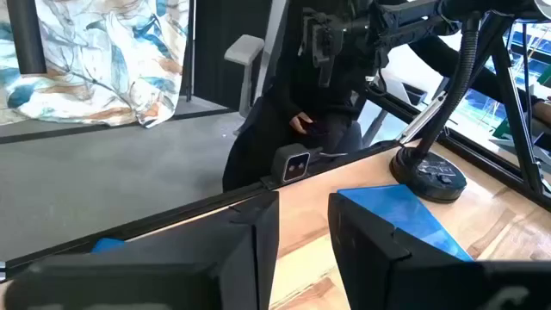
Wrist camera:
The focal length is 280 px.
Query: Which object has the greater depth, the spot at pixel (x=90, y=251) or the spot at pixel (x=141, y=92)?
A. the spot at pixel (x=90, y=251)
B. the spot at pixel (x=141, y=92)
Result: B
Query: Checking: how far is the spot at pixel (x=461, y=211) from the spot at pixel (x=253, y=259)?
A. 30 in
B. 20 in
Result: B
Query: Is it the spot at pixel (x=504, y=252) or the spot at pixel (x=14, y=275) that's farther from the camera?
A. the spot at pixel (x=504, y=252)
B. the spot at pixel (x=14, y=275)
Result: A
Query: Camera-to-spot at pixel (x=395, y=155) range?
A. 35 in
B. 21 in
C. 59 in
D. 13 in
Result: B
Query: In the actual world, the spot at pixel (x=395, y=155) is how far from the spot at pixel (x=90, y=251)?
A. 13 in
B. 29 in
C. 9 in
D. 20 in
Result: D
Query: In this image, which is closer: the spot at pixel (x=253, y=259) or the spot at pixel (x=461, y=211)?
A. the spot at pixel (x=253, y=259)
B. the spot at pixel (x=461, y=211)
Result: A
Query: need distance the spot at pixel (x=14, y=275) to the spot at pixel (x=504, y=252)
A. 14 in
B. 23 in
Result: B
